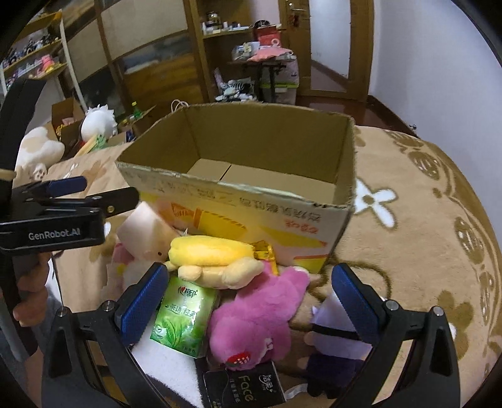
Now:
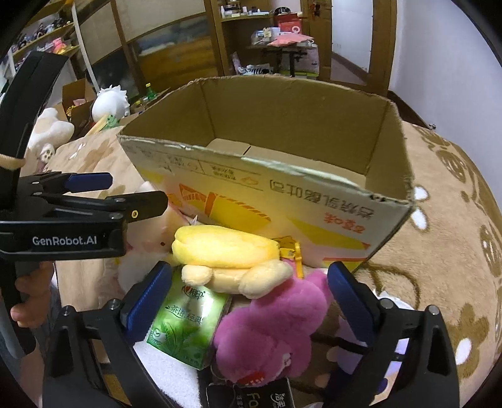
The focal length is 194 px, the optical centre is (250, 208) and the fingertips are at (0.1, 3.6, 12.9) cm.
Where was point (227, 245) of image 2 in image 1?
[211, 248]
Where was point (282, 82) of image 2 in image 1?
[255, 108]
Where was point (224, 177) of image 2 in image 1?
[207, 197]
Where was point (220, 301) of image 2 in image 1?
[210, 297]
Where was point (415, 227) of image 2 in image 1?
[383, 226]
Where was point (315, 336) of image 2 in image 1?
[294, 325]
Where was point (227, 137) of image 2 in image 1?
[210, 157]
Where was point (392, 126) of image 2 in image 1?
[349, 141]
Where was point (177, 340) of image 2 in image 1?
[176, 333]
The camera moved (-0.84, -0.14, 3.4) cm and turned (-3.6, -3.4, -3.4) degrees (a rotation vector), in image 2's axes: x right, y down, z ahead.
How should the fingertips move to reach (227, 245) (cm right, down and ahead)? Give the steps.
Match in image 1: (211, 248)
Lens distortion: too large to triangulate
Depth ≈ 10.5 cm
Right of the camera = (x - centre x) · depth / focal length = (227 - 250) · 10.5 / 194 = -1.2 cm
Down from the camera = (y - centre y) · depth / focal length = (245 - 208) · 10.5 / 194 = 2.0 cm
From the fingertips = (right, down, depth) - fingertips = (-1.2, 2.0, 10.5) - (0.1, 3.6, 12.9) = (-1.3, -1.6, -2.4) cm
Between the fingers? no
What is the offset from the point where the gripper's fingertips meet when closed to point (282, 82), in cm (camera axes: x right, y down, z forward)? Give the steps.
Match in image 1: (255, 108)
Lens distortion: too large to triangulate
Depth ≈ 17.4 cm
Right of the camera ≈ 3.4 cm
Down from the camera ≈ -13.5 cm
From the fingertips = (right, down, depth) - fingertips = (3.4, -13.5, 17.4) - (0.1, 3.6, 12.9) = (3.3, -17.1, 4.5) cm
Between the fingers? no
